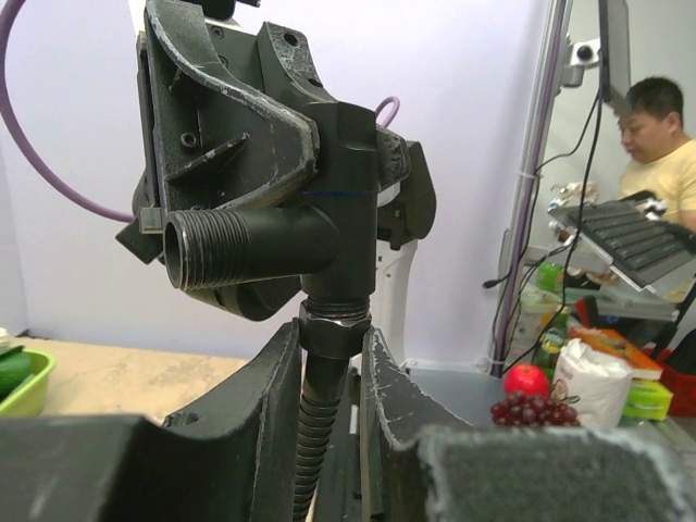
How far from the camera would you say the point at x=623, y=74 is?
About 66.7 centimeters

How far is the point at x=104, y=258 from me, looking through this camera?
About 89.8 centimeters

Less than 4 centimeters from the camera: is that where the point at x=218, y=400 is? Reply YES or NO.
NO

